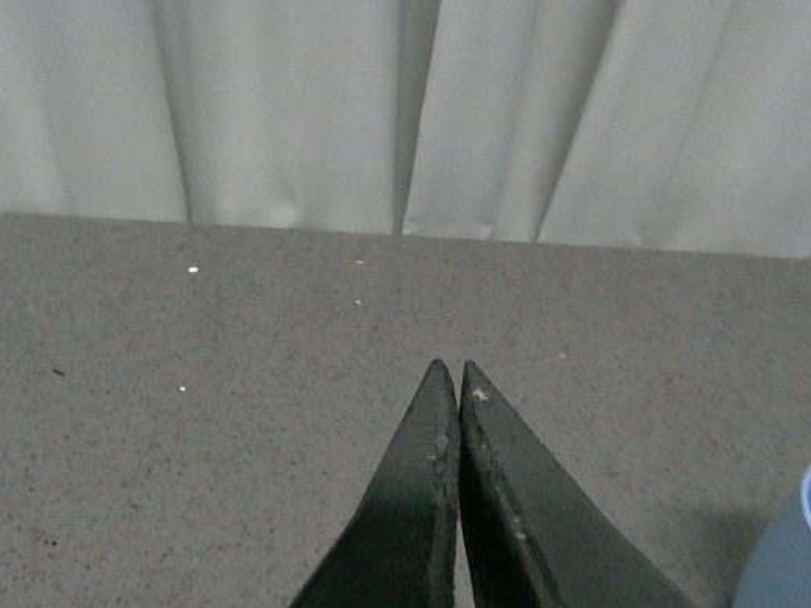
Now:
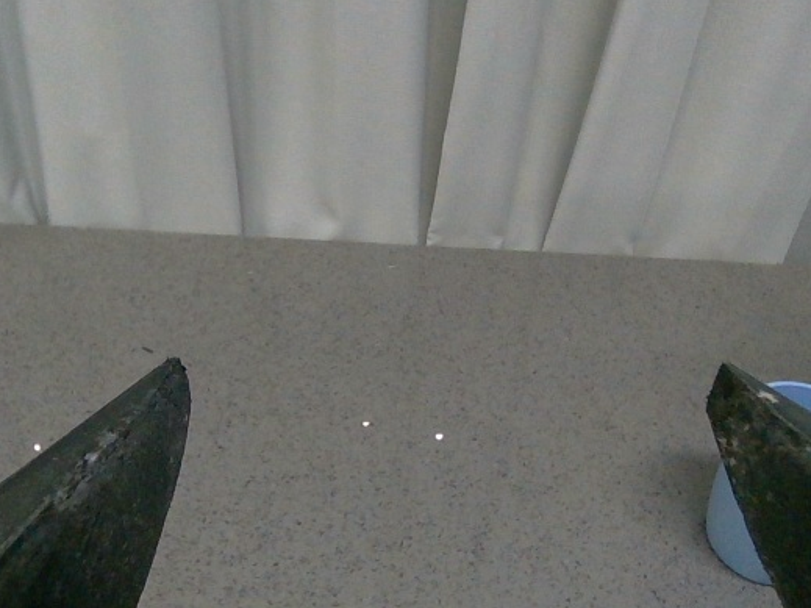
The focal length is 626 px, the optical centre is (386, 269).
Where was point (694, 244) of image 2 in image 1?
[712, 236]
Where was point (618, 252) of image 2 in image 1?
[623, 244]
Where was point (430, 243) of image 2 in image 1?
[407, 232]
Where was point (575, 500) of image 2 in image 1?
hidden
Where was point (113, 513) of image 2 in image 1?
on the gripper
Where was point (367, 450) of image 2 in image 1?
[317, 509]
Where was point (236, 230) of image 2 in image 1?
[181, 216]
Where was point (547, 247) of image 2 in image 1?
[543, 238]
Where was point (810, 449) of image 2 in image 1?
on the gripper
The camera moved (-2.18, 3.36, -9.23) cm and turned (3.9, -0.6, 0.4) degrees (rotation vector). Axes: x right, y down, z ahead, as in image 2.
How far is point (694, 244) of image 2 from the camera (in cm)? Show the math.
In image 1: (712, 236)
Lens distortion: small
With the camera's turn undone = (712, 236) rotated by (-3.9, 0.6, -0.4) degrees = (720, 276)
Shift in y = 276 - 244 = 32 px
Pixels from centre = 276 - 269 = 7 px
Depth = (focal length * move down - pixels from centre * move ahead) / shift = (626 * 3.36 - 7 * (-9.23)) / 32 = (2103.36 - (-64.61)) / 32 = 2167.97 / 32 = 67.7 cm
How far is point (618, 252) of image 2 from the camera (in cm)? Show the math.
In image 1: (623, 244)
Lens distortion: small
With the camera's turn undone = (623, 244) rotated by (-3.9, 0.6, -0.4) degrees = (630, 285)
Shift in y = 285 - 252 = 33 px
Pixels from centre = 285 - 269 = 16 px
Depth = (focal length * move down - pixels from centre * move ahead) / shift = (626 * 3.36 - 16 * (-9.23)) / 33 = (2103.36 - (-147.68)) / 33 = 2251.04 / 33 = 68.2 cm
